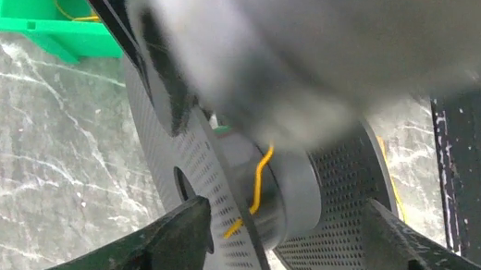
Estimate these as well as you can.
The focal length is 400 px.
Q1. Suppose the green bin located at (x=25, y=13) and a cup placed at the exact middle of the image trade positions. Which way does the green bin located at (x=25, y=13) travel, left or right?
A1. Right.

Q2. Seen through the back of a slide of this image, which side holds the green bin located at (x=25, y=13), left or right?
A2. Right.

